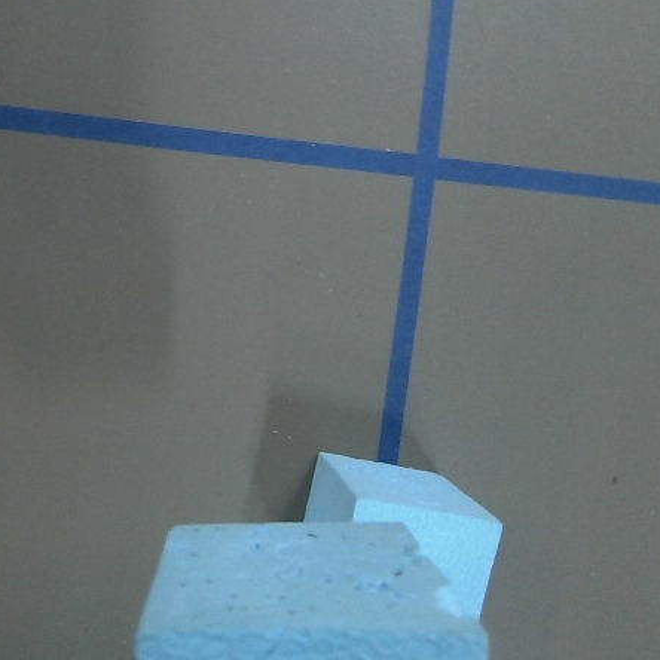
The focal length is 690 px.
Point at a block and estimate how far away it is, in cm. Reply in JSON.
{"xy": [458, 534], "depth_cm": 24.8}
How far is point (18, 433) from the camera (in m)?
0.303
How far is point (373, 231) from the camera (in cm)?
31.1
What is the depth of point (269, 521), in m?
0.318
